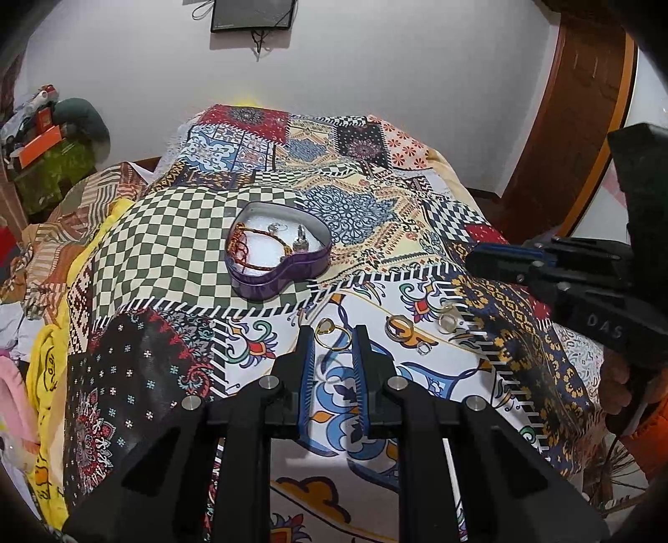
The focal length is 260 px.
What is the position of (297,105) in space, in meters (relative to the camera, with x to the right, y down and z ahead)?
(-0.203, -0.890, 1.188)

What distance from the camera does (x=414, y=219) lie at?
0.287m

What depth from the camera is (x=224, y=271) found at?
0.231 metres

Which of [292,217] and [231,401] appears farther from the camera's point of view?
[292,217]

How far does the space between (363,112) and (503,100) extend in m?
1.106

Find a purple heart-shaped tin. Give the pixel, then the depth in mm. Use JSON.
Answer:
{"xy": [277, 255], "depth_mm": 224}

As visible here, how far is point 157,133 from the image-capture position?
3.431 feet

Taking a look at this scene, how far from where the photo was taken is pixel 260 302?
8.52 inches

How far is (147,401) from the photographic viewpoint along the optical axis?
0.401 feet

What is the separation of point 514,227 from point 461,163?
65.4cm

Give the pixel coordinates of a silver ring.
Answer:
(448,320)

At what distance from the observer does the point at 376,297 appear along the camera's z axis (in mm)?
200

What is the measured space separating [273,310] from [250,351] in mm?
44

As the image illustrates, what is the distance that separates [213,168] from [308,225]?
295 millimetres

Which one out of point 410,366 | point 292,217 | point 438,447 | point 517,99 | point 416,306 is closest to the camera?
point 438,447

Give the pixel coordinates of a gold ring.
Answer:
(331, 331)

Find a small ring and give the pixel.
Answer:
(424, 347)

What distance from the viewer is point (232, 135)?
1.627 feet

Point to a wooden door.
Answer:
[575, 104]

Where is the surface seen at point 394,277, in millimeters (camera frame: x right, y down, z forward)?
(53, 7, 225)

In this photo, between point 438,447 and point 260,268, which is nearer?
point 438,447

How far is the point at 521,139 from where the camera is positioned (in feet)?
4.867
